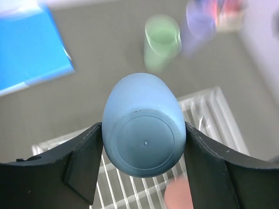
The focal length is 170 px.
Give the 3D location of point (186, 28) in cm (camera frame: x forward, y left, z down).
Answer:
(45.6, -12.1, -20.6)

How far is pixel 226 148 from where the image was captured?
0.088 metres

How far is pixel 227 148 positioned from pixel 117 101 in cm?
7.4

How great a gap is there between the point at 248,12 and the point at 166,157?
2.385 ft

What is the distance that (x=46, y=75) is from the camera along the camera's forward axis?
1.542 feet

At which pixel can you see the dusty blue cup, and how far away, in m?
(144, 126), 0.106 m

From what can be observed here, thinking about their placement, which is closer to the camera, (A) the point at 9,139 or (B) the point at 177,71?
(A) the point at 9,139

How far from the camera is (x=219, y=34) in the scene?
610mm

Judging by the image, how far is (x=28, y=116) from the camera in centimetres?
44.9

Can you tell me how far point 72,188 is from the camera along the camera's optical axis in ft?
0.265

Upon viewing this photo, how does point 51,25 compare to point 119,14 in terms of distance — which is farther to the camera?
point 119,14

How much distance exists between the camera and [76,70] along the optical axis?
500 millimetres

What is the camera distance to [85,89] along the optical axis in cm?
48.9

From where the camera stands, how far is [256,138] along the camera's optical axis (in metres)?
0.524

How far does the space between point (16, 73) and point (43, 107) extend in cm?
12.0

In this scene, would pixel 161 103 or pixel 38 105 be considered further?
pixel 38 105

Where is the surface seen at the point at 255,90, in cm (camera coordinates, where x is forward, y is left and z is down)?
(56.9, -38.5, -4.7)

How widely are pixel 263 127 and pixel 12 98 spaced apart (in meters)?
0.749
